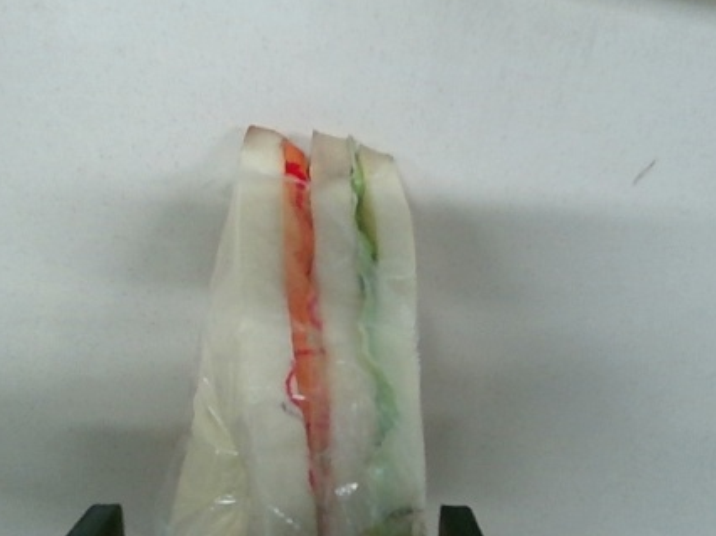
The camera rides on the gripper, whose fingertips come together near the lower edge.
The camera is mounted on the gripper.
With respect to the fingers, the tray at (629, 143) is located on the right.
From the hand camera's perspective, the tray is offset from the gripper centerline by 10 cm up.
Along the camera's viewing axis, the tray is 21 cm out.
